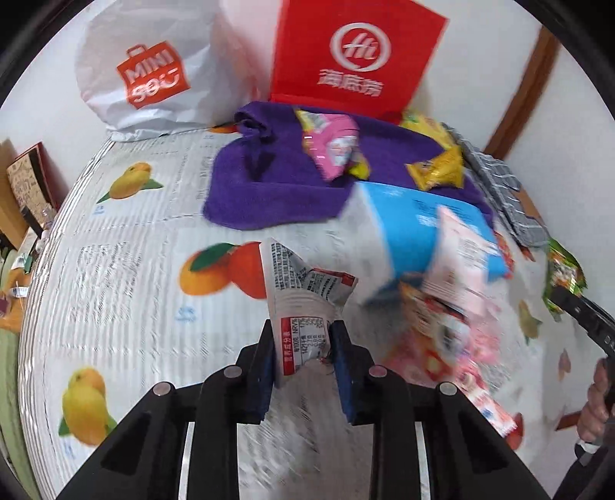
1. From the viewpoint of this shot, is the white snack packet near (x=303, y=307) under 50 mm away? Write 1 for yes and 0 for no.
0
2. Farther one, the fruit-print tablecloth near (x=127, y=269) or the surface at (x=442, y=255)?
When the fruit-print tablecloth near (x=127, y=269) and the surface at (x=442, y=255) are compared by camera distance, the farther is the fruit-print tablecloth near (x=127, y=269).
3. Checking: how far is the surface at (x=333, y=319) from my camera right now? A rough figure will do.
The distance between the lens and the surface at (x=333, y=319) is 12 cm.
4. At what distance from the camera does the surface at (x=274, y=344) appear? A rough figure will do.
Along the camera's viewing axis, the surface at (x=274, y=344) is 10 cm out.
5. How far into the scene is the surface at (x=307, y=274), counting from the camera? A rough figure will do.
The surface at (x=307, y=274) sits 13 cm from the camera.
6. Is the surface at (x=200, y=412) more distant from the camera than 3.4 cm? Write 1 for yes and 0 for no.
1
